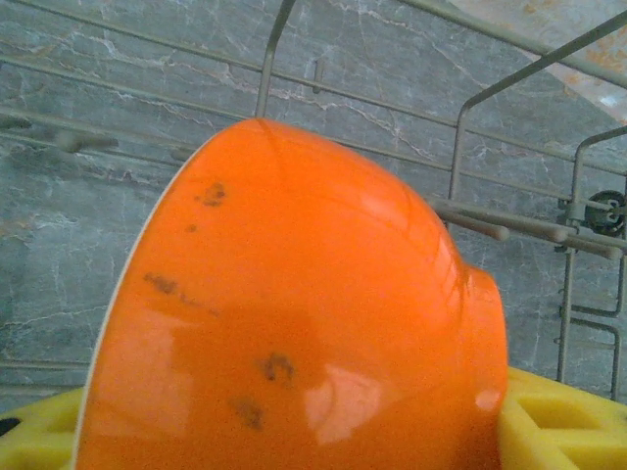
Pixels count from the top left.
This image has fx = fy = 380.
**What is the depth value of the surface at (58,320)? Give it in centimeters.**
18.0

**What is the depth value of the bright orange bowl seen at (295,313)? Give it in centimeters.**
5.7

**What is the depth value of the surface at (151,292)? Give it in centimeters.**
5.5

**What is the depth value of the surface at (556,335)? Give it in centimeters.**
27.6

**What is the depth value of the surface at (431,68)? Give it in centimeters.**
25.6

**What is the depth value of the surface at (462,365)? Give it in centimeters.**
6.5

